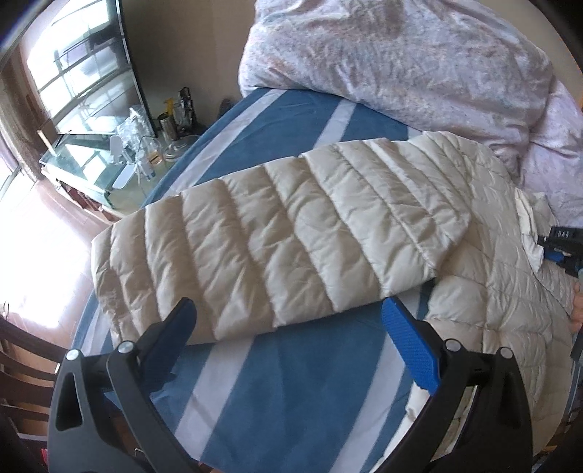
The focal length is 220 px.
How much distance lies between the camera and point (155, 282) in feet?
0.531

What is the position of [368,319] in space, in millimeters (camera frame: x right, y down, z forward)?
(65, 68, 171)

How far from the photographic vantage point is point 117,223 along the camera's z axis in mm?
189

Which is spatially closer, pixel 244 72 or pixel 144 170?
pixel 244 72

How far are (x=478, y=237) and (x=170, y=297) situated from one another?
1.058 ft

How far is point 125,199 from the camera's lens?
0.645 metres

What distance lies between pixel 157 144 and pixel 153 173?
113 mm

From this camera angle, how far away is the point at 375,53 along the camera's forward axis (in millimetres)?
256

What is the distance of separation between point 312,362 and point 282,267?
8.0 cm

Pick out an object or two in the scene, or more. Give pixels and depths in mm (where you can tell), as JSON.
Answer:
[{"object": "glass table", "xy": [109, 160]}, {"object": "cream quilted puffer jacket", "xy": [484, 291]}, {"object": "rumpled lilac duvet", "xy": [400, 61], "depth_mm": 253}]

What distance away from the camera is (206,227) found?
18.9 cm

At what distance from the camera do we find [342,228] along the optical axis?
192 mm

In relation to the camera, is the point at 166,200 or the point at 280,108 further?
the point at 280,108

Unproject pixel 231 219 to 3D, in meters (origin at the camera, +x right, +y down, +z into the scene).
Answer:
(-0.051, -0.016, 0.195)

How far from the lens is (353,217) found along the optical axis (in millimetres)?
195

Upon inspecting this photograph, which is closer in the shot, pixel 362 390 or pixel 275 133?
pixel 362 390

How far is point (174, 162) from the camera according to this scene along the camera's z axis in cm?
61.7

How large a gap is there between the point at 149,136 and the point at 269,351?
0.733 m
